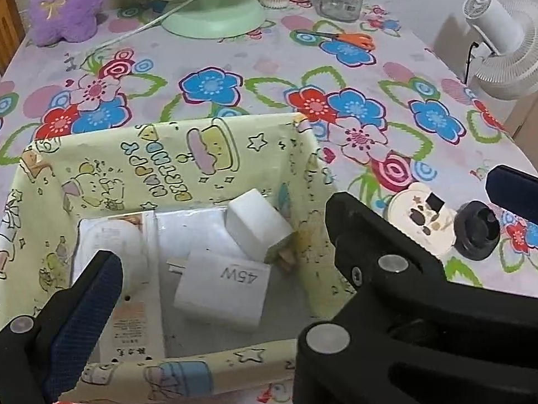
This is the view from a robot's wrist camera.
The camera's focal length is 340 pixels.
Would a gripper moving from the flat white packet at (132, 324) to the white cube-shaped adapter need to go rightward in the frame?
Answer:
yes
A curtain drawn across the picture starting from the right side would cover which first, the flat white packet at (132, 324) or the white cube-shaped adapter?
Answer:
the white cube-shaped adapter
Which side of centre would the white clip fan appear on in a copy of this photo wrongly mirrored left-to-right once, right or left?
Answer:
left
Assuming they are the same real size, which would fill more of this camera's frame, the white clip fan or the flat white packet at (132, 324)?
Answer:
the flat white packet
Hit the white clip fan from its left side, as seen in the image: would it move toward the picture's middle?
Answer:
no
